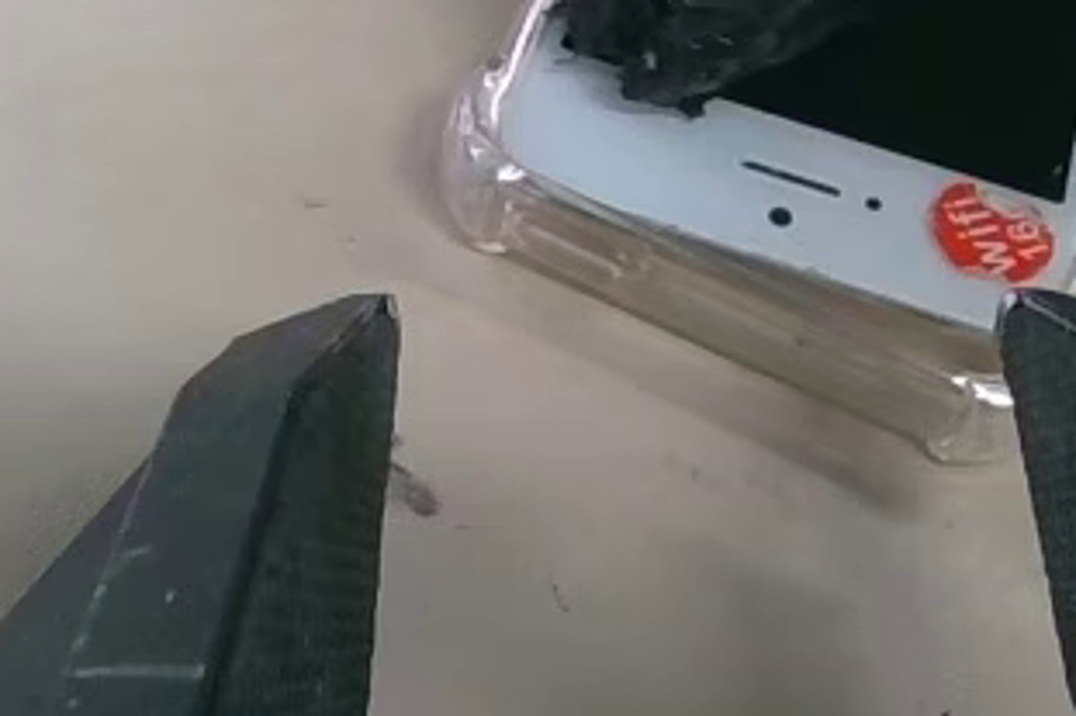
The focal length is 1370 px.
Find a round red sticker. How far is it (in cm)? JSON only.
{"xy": [991, 236], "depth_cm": 12.3}
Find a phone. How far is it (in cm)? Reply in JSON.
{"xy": [915, 160], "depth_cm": 12.7}
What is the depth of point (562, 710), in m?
0.10
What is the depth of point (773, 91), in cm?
13.0
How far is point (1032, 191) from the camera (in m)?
0.13
